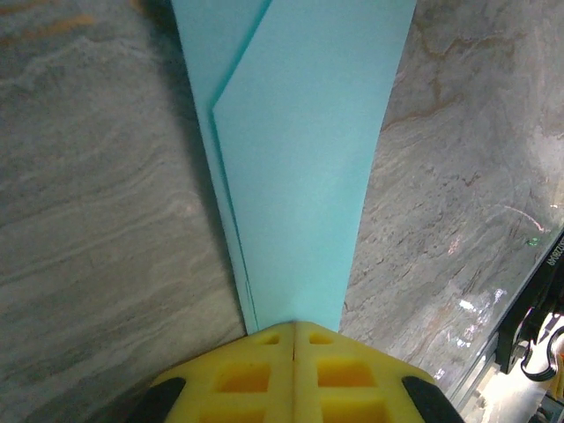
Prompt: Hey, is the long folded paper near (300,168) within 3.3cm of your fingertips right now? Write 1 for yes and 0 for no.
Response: 0

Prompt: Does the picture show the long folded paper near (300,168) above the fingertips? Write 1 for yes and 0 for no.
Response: 1

